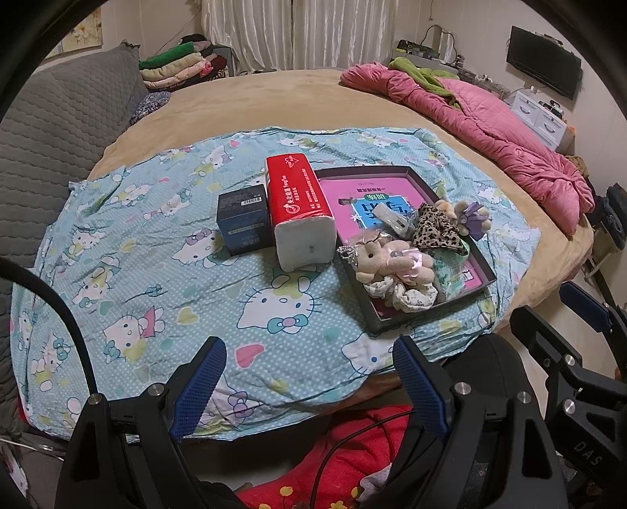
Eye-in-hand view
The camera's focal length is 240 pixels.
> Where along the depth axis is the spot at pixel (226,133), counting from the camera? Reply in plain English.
Roughly 594 mm.
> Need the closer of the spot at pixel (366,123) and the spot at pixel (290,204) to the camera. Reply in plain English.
That would be the spot at pixel (290,204).
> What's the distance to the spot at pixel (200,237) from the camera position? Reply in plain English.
About 375 mm from the camera.
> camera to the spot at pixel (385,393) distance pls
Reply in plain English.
Roughly 292 mm.
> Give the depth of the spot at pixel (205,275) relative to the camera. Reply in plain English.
Its depth is about 325 mm.
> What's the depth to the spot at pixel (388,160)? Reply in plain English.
I'd say 513 mm.
